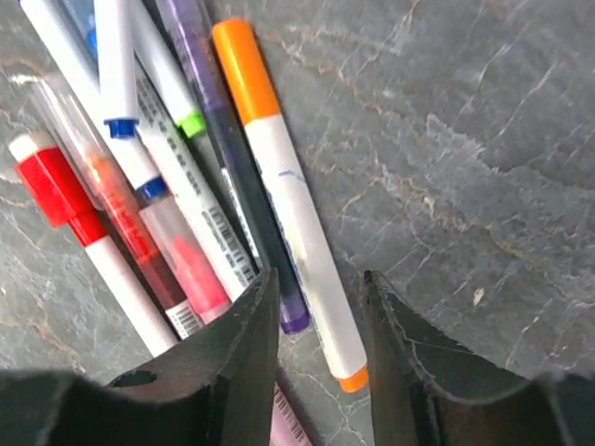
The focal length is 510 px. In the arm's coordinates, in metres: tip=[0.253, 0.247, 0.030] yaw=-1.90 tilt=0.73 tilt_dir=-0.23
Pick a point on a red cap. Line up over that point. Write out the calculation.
Red cap: pixel (45, 171)
Spot straight below the gripper: (326, 267)
Gap right in the image ~ -0.088 m
Gap up in the image ~ 0.030 m
Image right, in the arm's axes = (cos(yaw), sin(yaw)) = (cos(-1.90), sin(-1.90)) = (-0.323, -0.946)
Image up, in the arm's axes = (-sin(yaw), cos(yaw)) = (0.946, -0.323)
Move = gap right * image right + gap up * image up = -0.088 * (-0.323, -0.946) + 0.030 * (0.946, -0.323) = (0.057, 0.074) m
Goal = tip + move = (0.253, 0.247) + (0.057, 0.074) = (0.310, 0.321) m
Distance to move = sqrt(0.057**2 + 0.074**2) = 0.093 m
Lined up before the move (within 0.02 m)? 0.093 >= 0.02, so no
